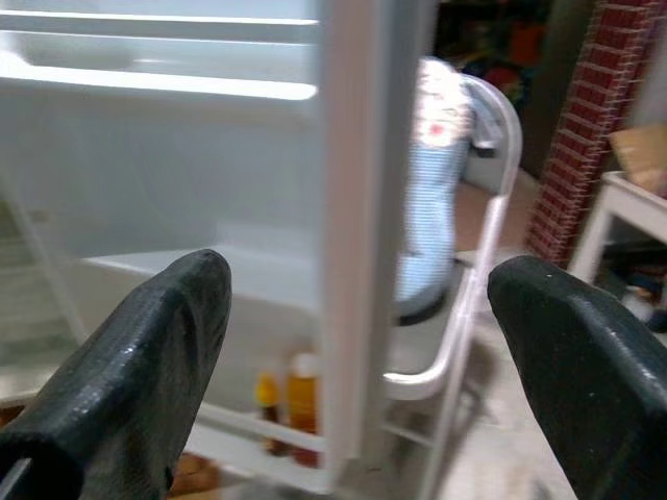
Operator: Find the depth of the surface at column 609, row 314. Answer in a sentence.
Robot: It's about 6.8 centimetres away.
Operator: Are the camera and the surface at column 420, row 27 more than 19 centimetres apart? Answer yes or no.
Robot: Yes.
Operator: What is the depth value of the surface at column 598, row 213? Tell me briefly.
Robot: Roughly 122.4 centimetres.
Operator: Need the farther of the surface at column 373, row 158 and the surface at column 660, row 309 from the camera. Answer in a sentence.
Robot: My answer is the surface at column 660, row 309.
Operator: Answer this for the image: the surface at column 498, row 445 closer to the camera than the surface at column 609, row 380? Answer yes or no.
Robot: No.
